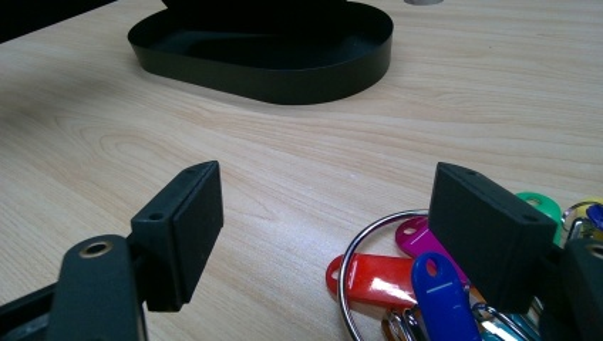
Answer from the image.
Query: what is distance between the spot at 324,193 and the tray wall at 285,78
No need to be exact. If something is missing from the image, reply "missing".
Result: 10 cm
